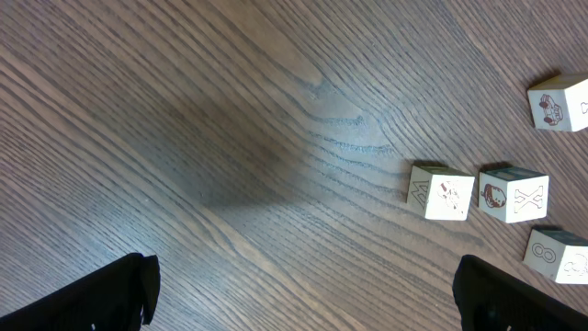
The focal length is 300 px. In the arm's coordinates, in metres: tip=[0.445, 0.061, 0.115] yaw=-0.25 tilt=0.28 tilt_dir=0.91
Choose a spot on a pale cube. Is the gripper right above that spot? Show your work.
Pale cube: at (556, 256)
Where the gripper would land: (274, 179)
Error right in the picture ≈ 0.210 m
Error up in the picture ≈ -0.055 m
Picture right, in the arm's axes = (cos(yaw), sin(yaw)) = (cos(-0.25), sin(-0.25)) = (0.969, -0.247)
Picture up, in the arm's axes = (-sin(yaw), cos(yaw)) = (0.247, 0.969)
Move = error right · picture right + error up · picture up = 0.210 · (0.969, -0.247) + (-0.055) · (0.247, 0.969) = (0.190, -0.105) m
Target = tip + move = (0.445, 0.061) + (0.190, -0.105) = (0.635, -0.044) m
Distance to move = √(0.190² + (-0.105)²) = 0.217 m
Lined up (within 0.02 m)? 0.217 ≥ 0.02, so no
